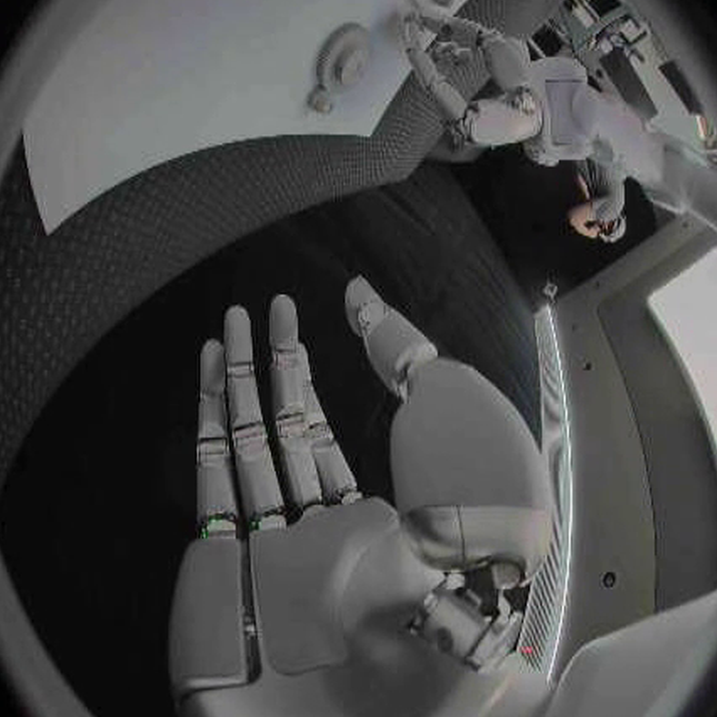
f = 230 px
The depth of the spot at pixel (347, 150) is 28.5 centimeters.
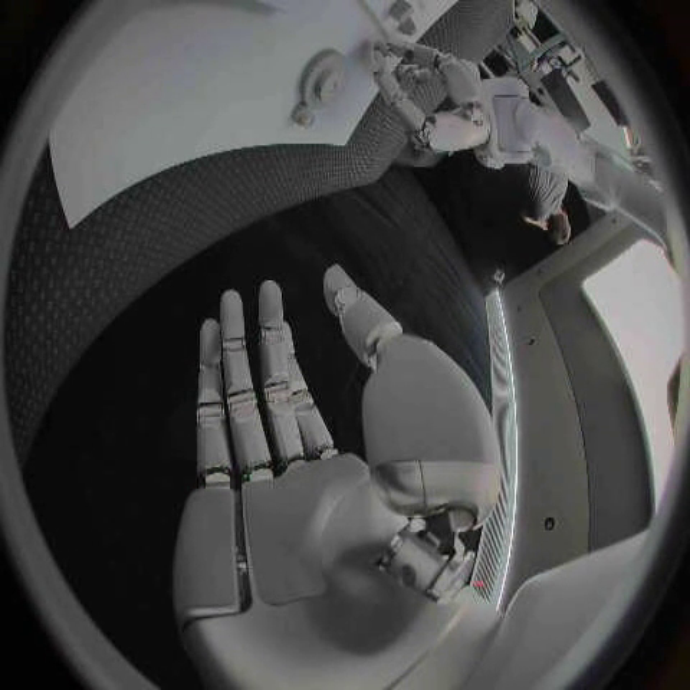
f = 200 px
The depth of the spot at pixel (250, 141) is 14.3 centimeters.
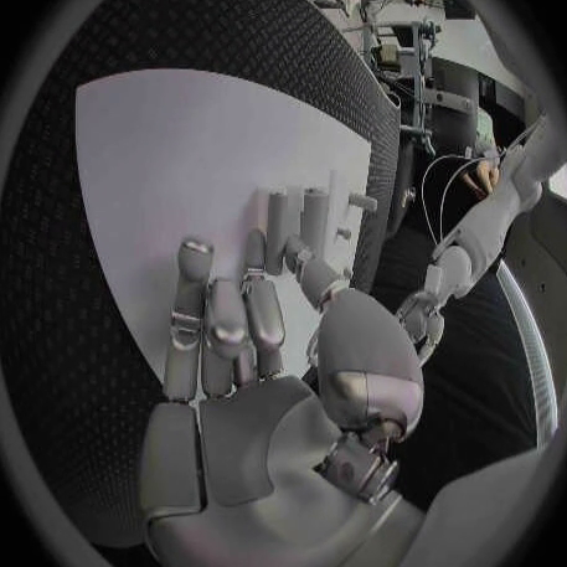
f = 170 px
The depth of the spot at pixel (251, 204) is 12.2 centimeters.
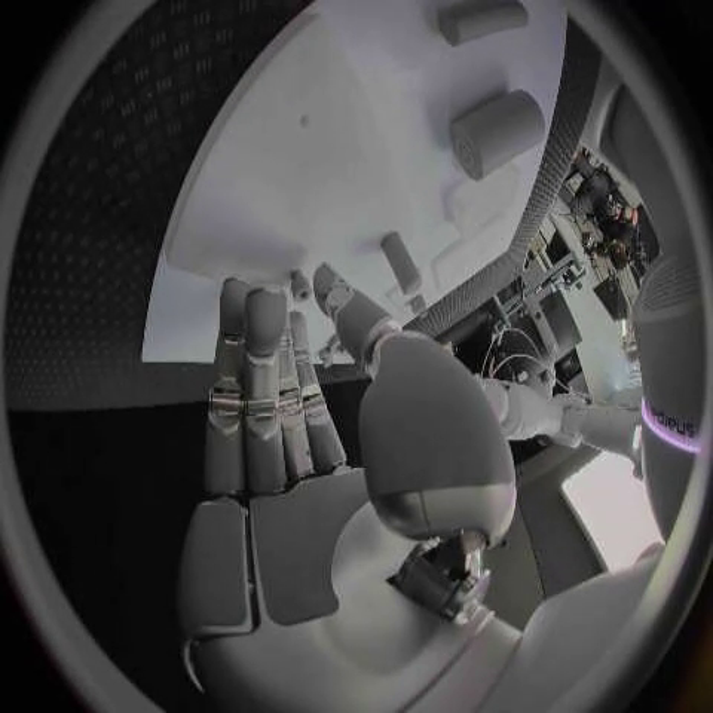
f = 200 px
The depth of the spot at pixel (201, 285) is 10.4 centimeters.
